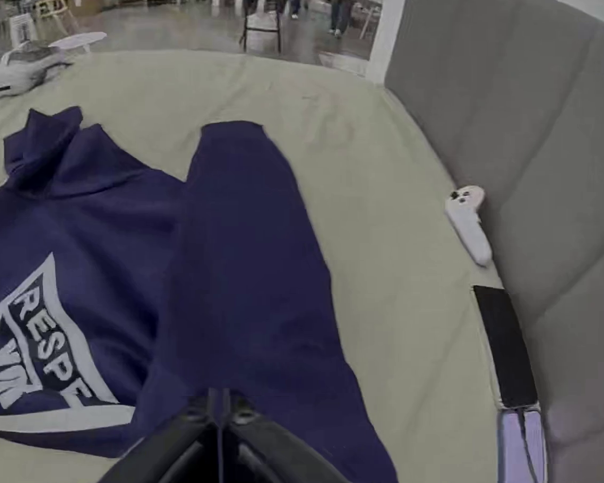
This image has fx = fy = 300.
- Point (7, 264) is it farther from camera than point (335, 141)? True or false?
- False
- What's the depth to point (148, 365)? Tell me briefly.
- Approximately 169 mm.
- Are the camera and point (173, 106) less than 270 mm apart? True or false?
- False
- At what distance from the camera does point (406, 244) appear? Tell me briefly.
- Close to 362 mm.
- which one is more distant point (252, 295) or point (184, 468)
Answer in a sentence.
- Point (252, 295) is more distant.
- how far apart point (184, 468) and point (406, 244)
Tell me briefly.
- Around 345 mm, point to point.
